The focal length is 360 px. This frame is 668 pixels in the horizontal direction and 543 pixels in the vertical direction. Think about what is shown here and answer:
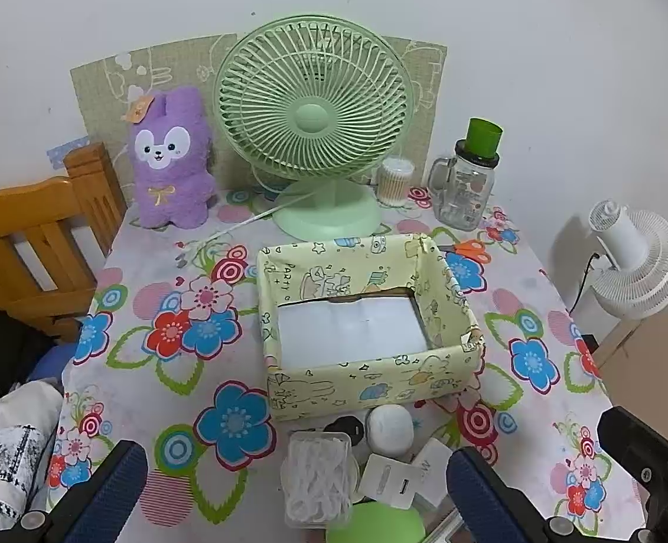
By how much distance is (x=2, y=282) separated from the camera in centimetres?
58.4

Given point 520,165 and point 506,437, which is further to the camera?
point 520,165

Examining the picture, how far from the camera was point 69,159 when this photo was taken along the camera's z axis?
18.04 inches

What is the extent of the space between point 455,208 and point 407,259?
0.208 meters

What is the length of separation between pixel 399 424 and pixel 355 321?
0.455 feet

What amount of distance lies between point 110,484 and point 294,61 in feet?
1.172

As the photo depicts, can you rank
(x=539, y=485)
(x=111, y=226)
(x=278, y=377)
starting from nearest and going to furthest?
(x=278, y=377) → (x=539, y=485) → (x=111, y=226)

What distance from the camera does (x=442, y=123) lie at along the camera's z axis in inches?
23.71

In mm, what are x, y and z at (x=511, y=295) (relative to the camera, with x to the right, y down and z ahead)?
(262, 25, 492)

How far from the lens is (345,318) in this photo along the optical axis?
42.6 cm

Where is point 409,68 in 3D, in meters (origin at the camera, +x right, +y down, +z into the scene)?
(0.128, -0.338, 0.523)

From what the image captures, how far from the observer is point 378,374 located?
11.39 inches

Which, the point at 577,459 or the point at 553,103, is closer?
the point at 577,459

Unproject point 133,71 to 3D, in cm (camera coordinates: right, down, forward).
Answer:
(-29.1, -33.0, 43.9)

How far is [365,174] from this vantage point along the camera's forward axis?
648mm

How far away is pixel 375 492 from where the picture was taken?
268 mm

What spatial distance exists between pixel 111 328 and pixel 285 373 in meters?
0.278

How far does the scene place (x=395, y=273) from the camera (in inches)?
16.76

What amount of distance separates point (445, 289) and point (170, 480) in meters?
0.336

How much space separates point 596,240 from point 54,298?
1428 mm

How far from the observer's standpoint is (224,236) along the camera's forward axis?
1.751ft

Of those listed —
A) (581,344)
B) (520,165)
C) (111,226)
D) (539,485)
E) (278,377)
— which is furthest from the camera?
(520,165)

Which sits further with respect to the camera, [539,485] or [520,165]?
[520,165]
